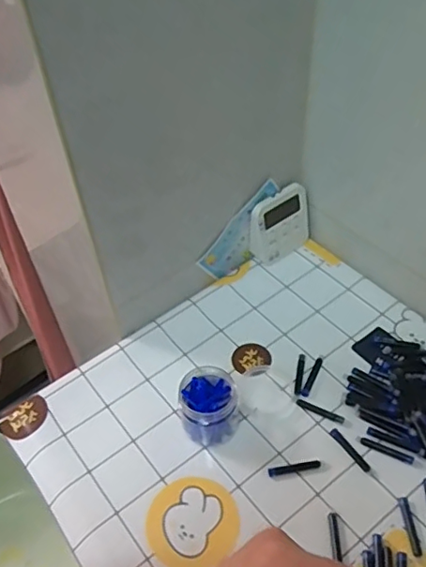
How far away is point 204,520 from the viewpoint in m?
0.46

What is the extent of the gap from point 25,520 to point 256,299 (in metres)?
0.91

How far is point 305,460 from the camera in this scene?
0.49 meters

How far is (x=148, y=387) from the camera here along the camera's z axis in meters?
0.55

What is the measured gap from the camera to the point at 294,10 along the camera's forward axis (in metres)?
0.51

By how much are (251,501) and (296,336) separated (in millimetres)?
185

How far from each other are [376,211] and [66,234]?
86.0cm

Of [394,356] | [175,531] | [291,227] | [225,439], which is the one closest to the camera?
[175,531]

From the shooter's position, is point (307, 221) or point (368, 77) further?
point (307, 221)

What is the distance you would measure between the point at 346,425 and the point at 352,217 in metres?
0.24

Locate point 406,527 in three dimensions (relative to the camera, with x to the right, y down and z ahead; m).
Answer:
(0.159, 0.201, 0.453)

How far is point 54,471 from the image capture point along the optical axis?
0.49m

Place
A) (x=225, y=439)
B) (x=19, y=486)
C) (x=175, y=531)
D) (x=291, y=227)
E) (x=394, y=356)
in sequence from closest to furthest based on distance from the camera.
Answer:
(x=175, y=531), (x=225, y=439), (x=394, y=356), (x=291, y=227), (x=19, y=486)

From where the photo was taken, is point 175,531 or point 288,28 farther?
point 288,28

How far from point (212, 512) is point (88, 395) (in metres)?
0.17

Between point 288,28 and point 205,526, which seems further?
point 288,28

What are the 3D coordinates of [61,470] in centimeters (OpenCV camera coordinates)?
(-13.9, 17.1, 49.4)

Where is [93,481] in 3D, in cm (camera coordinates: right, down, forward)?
(-10.8, 17.9, 48.9)

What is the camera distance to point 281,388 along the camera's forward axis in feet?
1.78

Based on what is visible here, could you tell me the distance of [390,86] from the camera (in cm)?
51.5

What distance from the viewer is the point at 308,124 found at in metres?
0.60

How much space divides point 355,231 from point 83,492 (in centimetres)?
40.2

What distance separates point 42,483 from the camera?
48.7 cm
